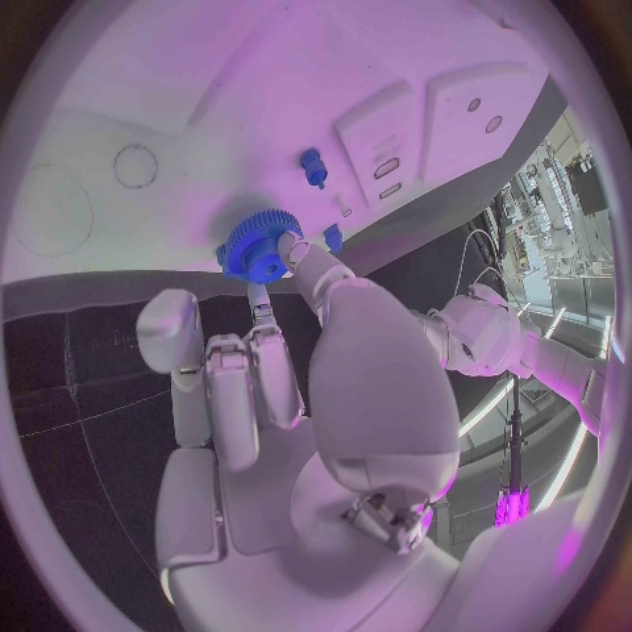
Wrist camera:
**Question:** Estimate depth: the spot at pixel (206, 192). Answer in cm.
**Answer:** Roughly 8.9cm.

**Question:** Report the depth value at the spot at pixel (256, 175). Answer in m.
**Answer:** Roughly 0.096m.

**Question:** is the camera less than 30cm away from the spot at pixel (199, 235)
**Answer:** Yes.

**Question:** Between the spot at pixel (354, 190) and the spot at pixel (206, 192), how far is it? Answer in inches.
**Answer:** Roughly 5.0in.

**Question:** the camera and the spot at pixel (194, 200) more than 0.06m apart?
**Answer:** Yes.

